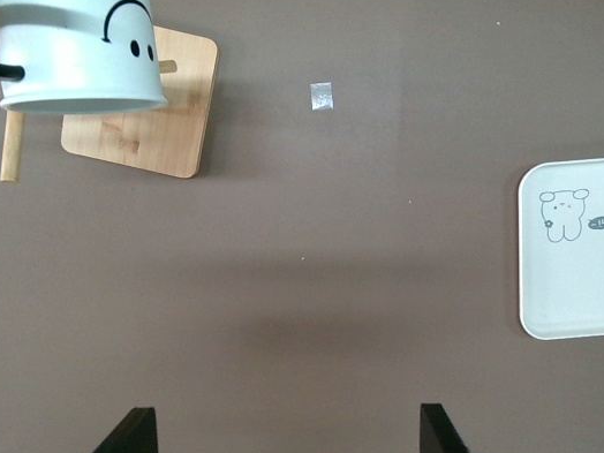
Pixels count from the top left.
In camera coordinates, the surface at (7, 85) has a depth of 25.4cm.
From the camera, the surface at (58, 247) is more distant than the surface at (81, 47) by 31.1cm.
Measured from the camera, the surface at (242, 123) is 53.2cm away.
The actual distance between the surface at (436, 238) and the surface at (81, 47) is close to 42.0cm.
